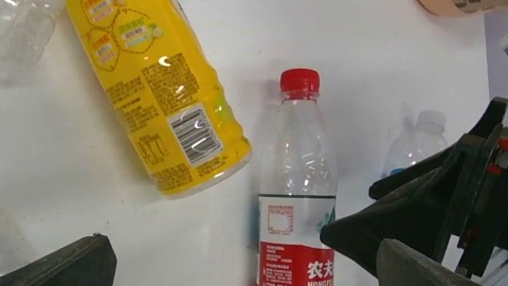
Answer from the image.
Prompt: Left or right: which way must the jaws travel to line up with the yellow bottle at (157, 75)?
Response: left

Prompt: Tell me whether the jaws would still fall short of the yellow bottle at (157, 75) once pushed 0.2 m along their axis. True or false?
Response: False

